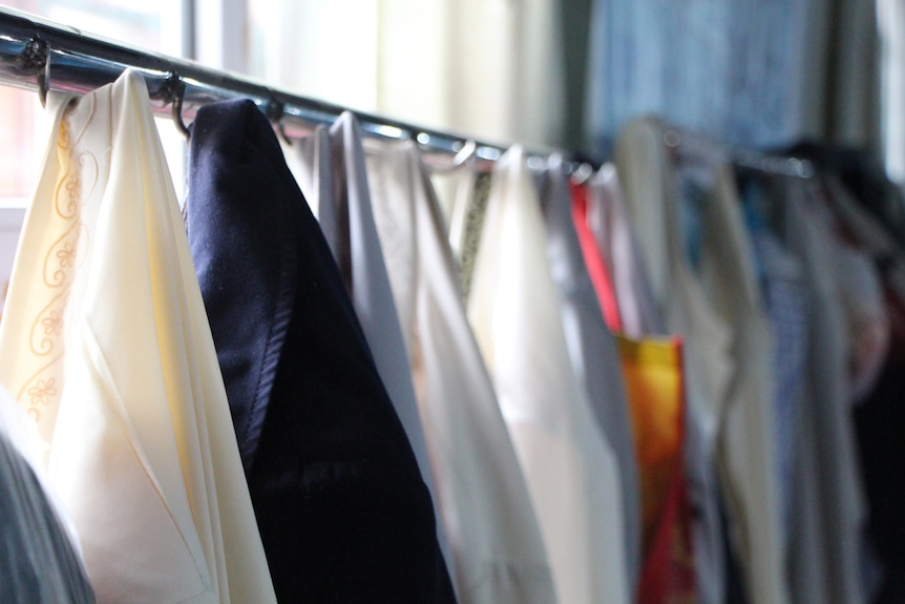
the hanger clip at (x=37, y=65) depth (feet): 2.9
the red garment at (x=595, y=259) camera range (feet): 4.8
measured depth of the grey garment at (x=593, y=348) (feet): 4.3
farther item, the spot at pixel (x=119, y=130) vs the spot at pixel (x=804, y=497): spot at pixel (x=804, y=497)
depth at the spot at pixel (x=226, y=243) (feet): 3.1
the spot at pixel (x=341, y=79) range from camera (feet): 4.9
Euclidean distance the red garment at (x=595, y=259) to the hanger clip at (x=37, y=65) (feet): 2.5
real distance the grey garment at (x=593, y=348) to the spot at pixel (x=226, y=243) (feet): 1.7
